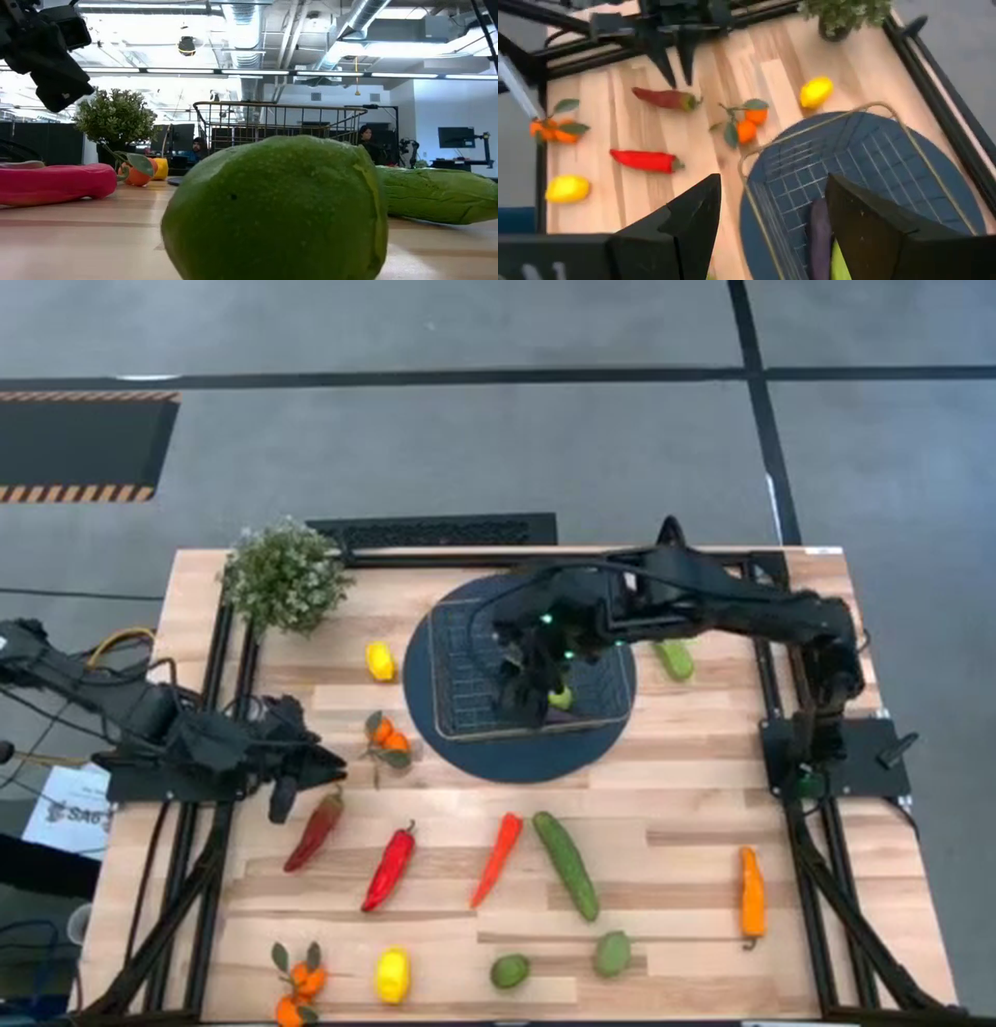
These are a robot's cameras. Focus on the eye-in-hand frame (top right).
[request] How far sideways, vertically and forward or back is the eggplant at (819, 229) from the tool tip in centimeters? Leave out the unit. Count right and down and forward as positive.
[reply] [+9.0, +19.8, +20.7]
